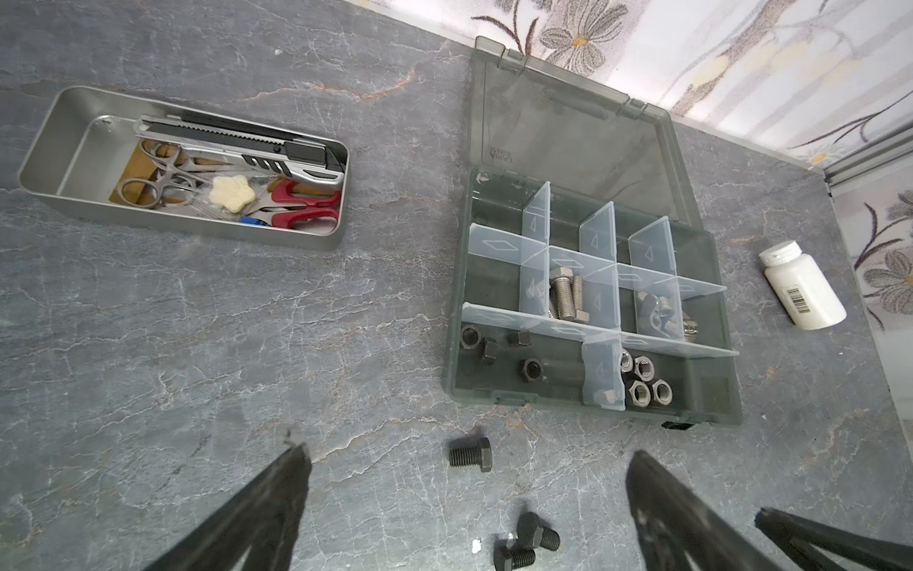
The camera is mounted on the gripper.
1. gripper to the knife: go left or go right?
left
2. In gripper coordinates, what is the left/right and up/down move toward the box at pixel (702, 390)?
25.2cm to the right, 16.1cm down
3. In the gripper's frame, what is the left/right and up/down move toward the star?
18.5cm to the left, 3.3cm up
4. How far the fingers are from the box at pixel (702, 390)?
35.5cm
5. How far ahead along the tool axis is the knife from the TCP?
21.3cm
